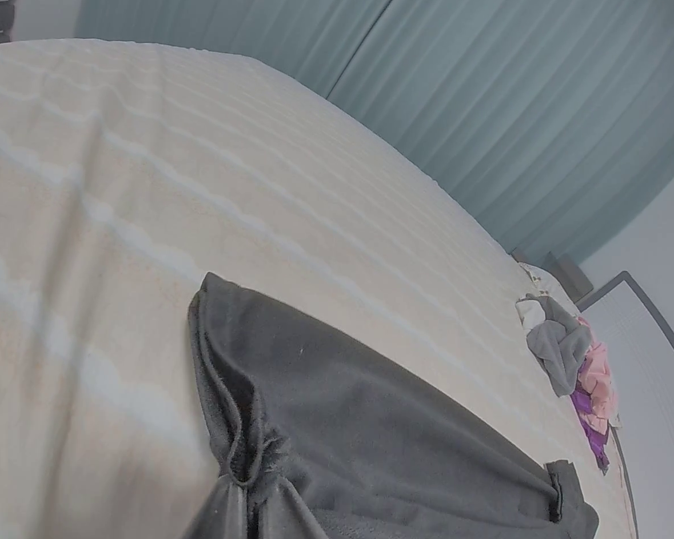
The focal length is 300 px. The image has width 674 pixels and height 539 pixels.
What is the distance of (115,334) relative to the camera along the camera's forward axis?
0.10 meters

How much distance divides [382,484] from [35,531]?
0.492 ft

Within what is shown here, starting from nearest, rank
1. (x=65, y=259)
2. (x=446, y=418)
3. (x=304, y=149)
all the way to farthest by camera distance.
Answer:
1. (x=65, y=259)
2. (x=446, y=418)
3. (x=304, y=149)

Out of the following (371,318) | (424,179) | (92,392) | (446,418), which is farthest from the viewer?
(424,179)

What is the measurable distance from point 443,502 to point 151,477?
0.556ft

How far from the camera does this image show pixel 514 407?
1.016 ft

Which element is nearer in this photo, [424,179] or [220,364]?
[220,364]

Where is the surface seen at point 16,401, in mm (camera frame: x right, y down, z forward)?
(-102, 39, 53)

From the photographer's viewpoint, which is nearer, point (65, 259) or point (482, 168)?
point (65, 259)

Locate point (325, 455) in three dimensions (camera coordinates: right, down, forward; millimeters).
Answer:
(-2, 82, 117)

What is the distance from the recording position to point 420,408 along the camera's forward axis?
0.568 ft

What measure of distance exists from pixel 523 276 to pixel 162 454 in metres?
1.46

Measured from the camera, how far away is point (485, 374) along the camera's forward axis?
30.3 centimetres

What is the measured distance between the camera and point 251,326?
0.13 m

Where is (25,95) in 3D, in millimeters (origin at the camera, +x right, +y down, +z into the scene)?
(-245, -171, 151)

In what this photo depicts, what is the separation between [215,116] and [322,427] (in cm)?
35.3

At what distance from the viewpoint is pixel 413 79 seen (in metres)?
1.34

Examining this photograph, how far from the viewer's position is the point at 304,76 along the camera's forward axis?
1.36 m

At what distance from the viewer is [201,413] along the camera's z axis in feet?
0.32

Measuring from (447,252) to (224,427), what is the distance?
1.615ft

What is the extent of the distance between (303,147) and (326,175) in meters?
0.07

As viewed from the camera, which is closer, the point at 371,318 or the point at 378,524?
the point at 378,524

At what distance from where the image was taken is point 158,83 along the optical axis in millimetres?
315
